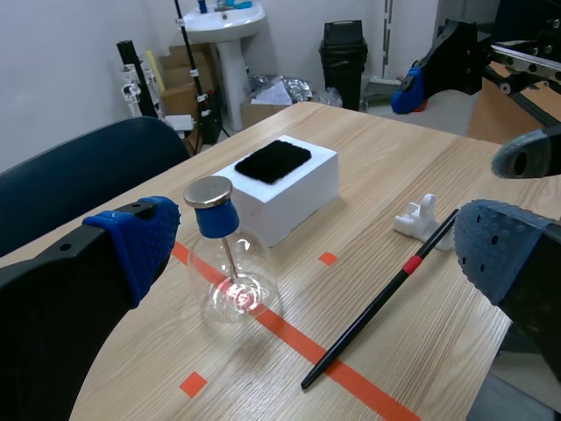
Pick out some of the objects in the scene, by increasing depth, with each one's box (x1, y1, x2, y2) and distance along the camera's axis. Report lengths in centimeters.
1. clear glass flask: [183, 175, 278, 323]; 34.7 cm
2. white foam block: [216, 136, 338, 246]; 45.5 cm
3. white plastic holder: [394, 194, 453, 252]; 45.8 cm
4. dark blue chair: [0, 117, 189, 256]; 62.4 cm
5. white plastic holder: [121, 83, 142, 118]; 176.1 cm
6. white plastic holder: [121, 64, 139, 85]; 176.7 cm
7. black stick: [174, 0, 216, 144]; 216.9 cm
8. cardboard box: [182, 126, 198, 156]; 218.1 cm
9. white pedestal sink: [183, 1, 265, 131]; 220.6 cm
10. cardboard box: [161, 83, 198, 119]; 222.4 cm
11. black trash bin: [319, 21, 368, 111]; 238.9 cm
12. cardboard box: [160, 44, 218, 92]; 249.7 cm
13. cardboard box: [241, 97, 290, 129]; 250.6 cm

